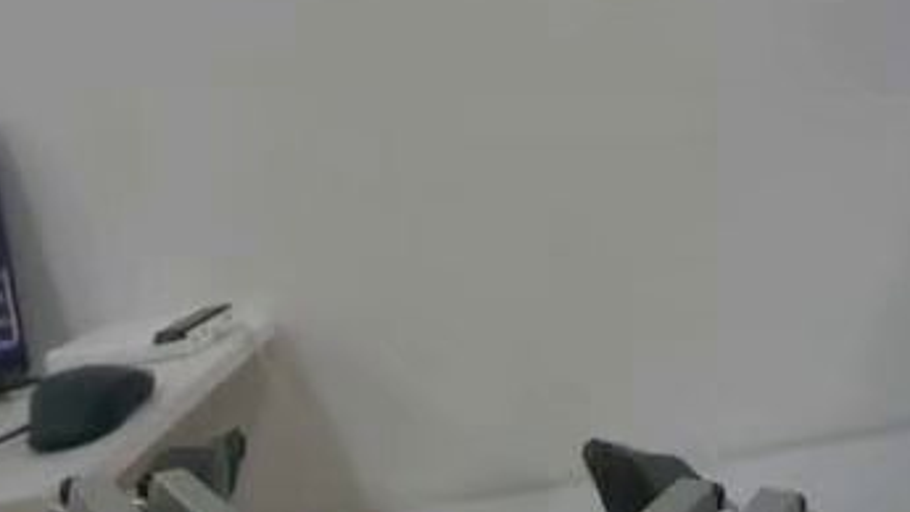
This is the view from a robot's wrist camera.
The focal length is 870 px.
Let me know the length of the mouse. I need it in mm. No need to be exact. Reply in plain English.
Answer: Judging from the image, the mouse is about 88mm long.
